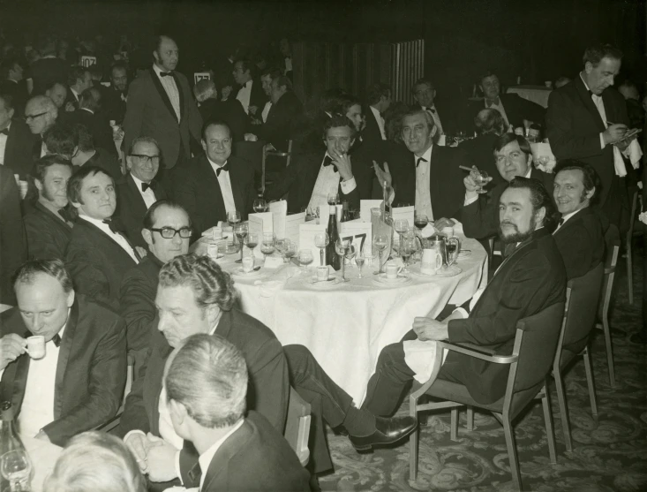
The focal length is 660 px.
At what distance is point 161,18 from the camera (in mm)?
12719

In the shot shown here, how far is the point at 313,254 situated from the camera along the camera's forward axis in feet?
12.3

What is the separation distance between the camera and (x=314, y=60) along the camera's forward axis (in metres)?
11.7

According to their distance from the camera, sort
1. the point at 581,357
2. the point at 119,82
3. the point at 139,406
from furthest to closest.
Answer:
the point at 119,82 → the point at 581,357 → the point at 139,406

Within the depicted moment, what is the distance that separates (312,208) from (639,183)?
323cm

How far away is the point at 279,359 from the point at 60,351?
0.89m

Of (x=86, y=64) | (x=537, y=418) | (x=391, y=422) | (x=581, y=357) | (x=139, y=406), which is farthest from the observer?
(x=86, y=64)

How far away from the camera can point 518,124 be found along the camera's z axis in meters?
8.53

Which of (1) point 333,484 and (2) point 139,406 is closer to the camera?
(2) point 139,406

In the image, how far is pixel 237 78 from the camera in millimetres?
9438

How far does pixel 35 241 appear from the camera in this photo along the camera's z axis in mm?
3916

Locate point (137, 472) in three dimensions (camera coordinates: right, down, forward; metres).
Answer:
(-0.43, 0.52, 1.52)

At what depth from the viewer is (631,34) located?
977cm

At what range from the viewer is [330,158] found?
17.4ft

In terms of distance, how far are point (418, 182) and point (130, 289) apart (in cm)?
295

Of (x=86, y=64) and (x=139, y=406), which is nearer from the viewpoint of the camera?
(x=139, y=406)

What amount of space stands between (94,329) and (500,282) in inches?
74.8

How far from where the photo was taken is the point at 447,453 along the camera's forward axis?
352 centimetres

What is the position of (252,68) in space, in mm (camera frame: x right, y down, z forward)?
(-1056, -2620, 9734)

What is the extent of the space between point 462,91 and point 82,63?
699 cm

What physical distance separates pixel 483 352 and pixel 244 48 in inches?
360

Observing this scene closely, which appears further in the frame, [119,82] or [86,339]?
[119,82]

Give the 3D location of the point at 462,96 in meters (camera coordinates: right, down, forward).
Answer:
(2.38, -2.54, 11.24)
